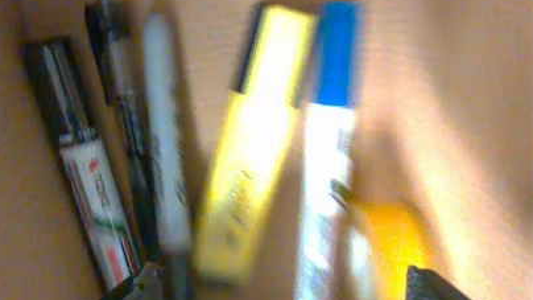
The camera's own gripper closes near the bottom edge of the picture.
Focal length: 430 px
**What is the forward (approach-axis) distance from the jaw tips to the yellow highlighter located at (257, 127)?**
About 7.4 cm, forward only.

**vertical gripper-frame offset to the yellow highlighter located at (257, 127)?**
About 0.6 cm up.

**What is the lateral distance, with direction, from the gripper tips to the yellow highlighter located at (257, 127)?**
Something like 1.1 cm to the left.

